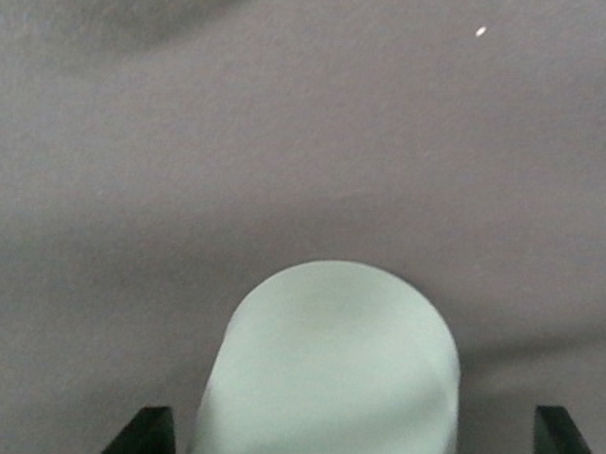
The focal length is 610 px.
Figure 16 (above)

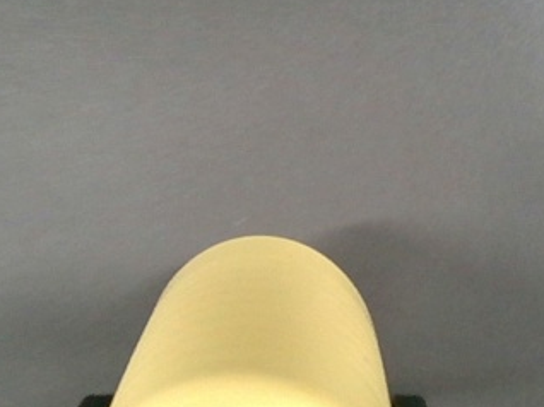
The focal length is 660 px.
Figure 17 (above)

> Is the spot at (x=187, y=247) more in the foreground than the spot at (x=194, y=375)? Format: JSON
{"value": false}
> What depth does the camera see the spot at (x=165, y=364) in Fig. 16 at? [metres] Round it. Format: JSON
{"value_m": 0.20}
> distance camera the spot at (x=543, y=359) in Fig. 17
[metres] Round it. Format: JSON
{"value_m": 0.24}
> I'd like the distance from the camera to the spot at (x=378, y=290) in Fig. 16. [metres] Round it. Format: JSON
{"value_m": 0.17}
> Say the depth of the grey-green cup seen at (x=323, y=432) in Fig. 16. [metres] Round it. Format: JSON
{"value_m": 0.12}
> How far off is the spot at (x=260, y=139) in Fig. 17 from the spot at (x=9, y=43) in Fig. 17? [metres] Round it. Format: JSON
{"value_m": 0.10}
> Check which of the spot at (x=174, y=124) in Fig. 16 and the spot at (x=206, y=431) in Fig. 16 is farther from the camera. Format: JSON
{"value": "spot at (x=174, y=124) in Fig. 16"}
